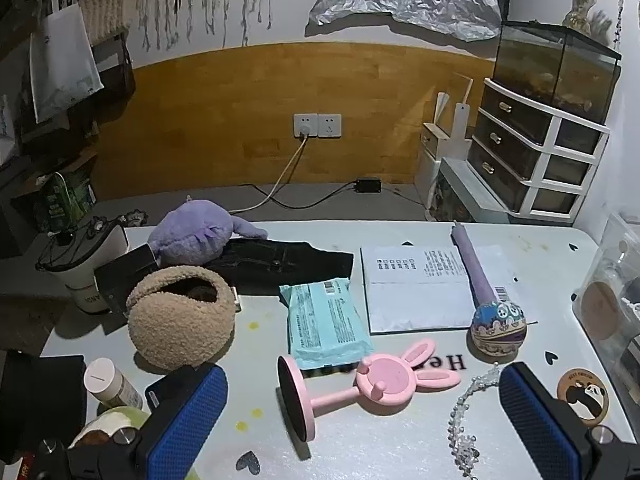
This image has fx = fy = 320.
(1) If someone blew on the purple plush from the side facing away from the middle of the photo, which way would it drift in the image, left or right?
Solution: right
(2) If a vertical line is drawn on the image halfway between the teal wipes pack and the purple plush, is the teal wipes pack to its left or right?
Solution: right
